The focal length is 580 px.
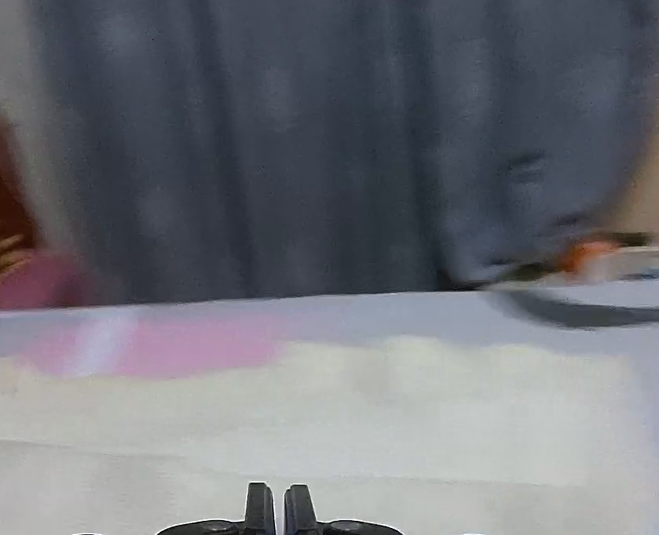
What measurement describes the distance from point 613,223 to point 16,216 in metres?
1.24

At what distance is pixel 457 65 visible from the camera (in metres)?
0.95

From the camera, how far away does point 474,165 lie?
997mm

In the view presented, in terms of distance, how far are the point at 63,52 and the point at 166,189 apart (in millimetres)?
357

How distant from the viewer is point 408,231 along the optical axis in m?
1.10

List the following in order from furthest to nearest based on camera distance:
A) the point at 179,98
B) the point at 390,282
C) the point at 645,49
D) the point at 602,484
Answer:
1. the point at 390,282
2. the point at 179,98
3. the point at 645,49
4. the point at 602,484

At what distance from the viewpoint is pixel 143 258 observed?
116.5 centimetres

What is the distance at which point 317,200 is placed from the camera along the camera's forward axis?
111.6 centimetres

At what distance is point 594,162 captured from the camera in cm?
93.4

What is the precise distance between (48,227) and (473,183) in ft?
2.96

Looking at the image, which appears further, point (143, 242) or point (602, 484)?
point (143, 242)

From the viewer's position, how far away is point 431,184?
1.06 meters

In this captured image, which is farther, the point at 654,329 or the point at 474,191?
the point at 474,191

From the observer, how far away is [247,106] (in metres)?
1.03

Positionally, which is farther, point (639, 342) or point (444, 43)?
point (444, 43)

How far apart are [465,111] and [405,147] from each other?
133 mm

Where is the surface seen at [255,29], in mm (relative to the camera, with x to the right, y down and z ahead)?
(-124, -436, 983)

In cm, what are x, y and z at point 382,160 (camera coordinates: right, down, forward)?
(9.9, -20.1, 106.6)

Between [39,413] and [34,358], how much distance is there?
5.5cm

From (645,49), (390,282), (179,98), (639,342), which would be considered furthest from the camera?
(390,282)

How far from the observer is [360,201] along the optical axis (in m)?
1.12

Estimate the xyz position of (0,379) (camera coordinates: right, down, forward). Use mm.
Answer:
(-164, 52, 252)

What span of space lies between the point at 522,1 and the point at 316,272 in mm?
660
